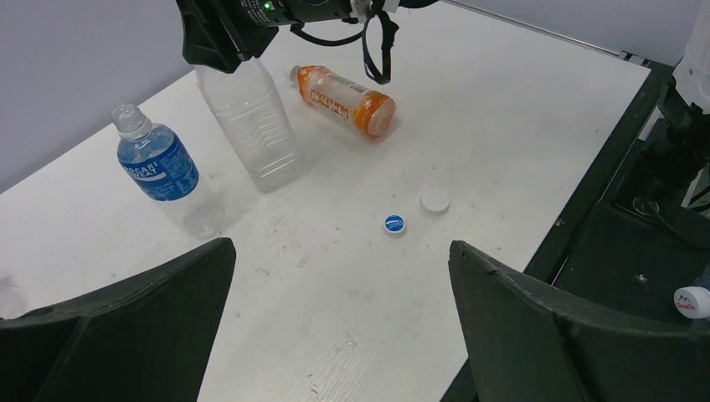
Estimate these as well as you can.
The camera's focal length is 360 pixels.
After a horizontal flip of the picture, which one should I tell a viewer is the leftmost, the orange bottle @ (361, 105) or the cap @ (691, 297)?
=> the cap
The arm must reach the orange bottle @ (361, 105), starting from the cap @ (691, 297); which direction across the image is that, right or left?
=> left
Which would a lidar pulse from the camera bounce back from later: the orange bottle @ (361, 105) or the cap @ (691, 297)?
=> the orange bottle
